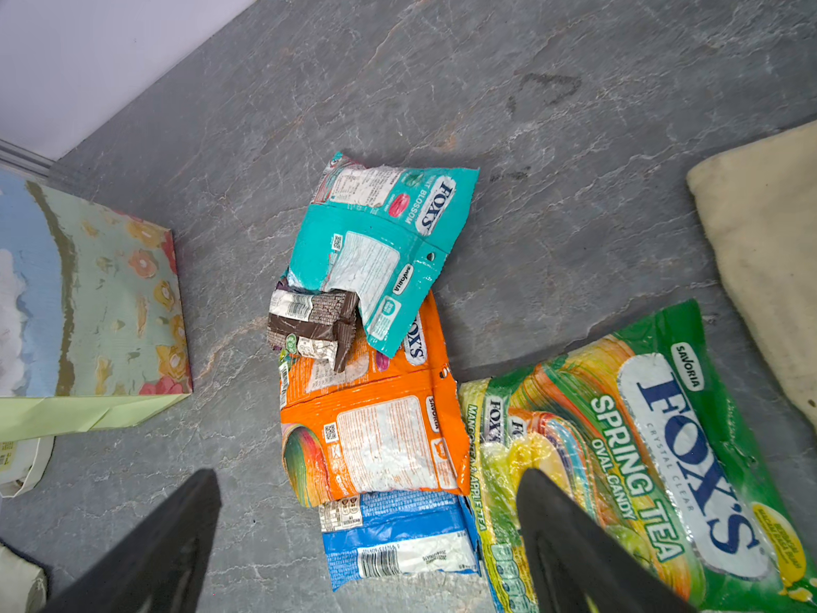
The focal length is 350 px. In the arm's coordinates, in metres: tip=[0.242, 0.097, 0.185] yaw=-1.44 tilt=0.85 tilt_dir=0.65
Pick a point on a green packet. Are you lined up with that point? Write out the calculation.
Green packet: pixel (646, 420)
Going straight down, the gripper lands at: (477, 426)
Error right in the image ~ 0.085 m
Error up in the image ~ 0.007 m
Image right, in the arm's axes = (cos(yaw), sin(yaw)) = (cos(-1.44), sin(-1.44)) = (0.130, -0.991)
Image up, in the arm's axes = (-sin(yaw), cos(yaw)) = (0.991, 0.130)
Move = error right * image right + error up * image up = 0.085 * (0.130, -0.991) + 0.007 * (0.991, 0.130) = (0.018, -0.083) m
Goal = tip + move = (0.242, 0.097) + (0.018, -0.083) = (0.260, 0.014) m
Length of the move = sqrt(0.018**2 + (-0.083)**2) = 0.085 m
Lined up (within 0.02 m)? 0.085 >= 0.02, so no
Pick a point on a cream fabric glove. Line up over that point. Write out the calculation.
Cream fabric glove: pixel (782, 231)
Going straight down, the gripper lands at: (477, 426)
Error right in the image ~ 0.159 m
Error up in the image ~ 0.096 m
Image right, in the arm's axes = (cos(yaw), sin(yaw)) = (cos(-1.44), sin(-1.44)) = (0.130, -0.991)
Image up, in the arm's axes = (-sin(yaw), cos(yaw)) = (0.991, 0.130)
Move = error right * image right + error up * image up = 0.159 * (0.130, -0.991) + 0.096 * (0.991, 0.130) = (0.116, -0.145) m
Goal = tip + move = (0.242, 0.097) + (0.116, -0.145) = (0.358, -0.048) m
Length of the move = sqrt(0.116**2 + (-0.145)**2) = 0.186 m
Lined up already (within 0.02 m)? 0.186 >= 0.02, so no
